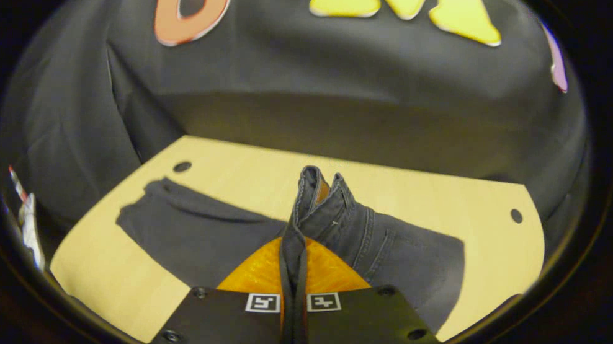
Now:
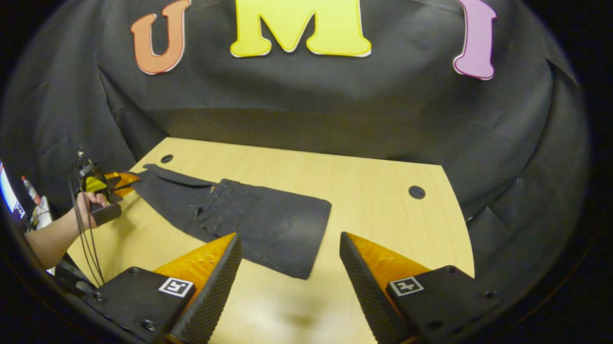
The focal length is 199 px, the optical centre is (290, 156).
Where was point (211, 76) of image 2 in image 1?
[271, 42]
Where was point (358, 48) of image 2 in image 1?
[489, 35]
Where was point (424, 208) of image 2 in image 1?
[523, 234]
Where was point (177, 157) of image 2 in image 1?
[198, 165]
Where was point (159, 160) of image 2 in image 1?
[171, 169]
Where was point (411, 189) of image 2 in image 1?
[512, 213]
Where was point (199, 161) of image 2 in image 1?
[234, 173]
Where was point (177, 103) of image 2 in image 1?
[205, 84]
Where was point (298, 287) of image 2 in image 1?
out of view
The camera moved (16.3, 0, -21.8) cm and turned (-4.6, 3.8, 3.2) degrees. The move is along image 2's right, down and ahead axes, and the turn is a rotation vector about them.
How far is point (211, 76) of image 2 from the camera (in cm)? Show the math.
In image 1: (271, 42)
Lens distortion: too large to triangulate
Estimated depth ≈ 51.6 cm
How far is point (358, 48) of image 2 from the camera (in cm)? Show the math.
In image 1: (489, 35)
Lens distortion: too large to triangulate
Estimated depth ≈ 36.2 cm
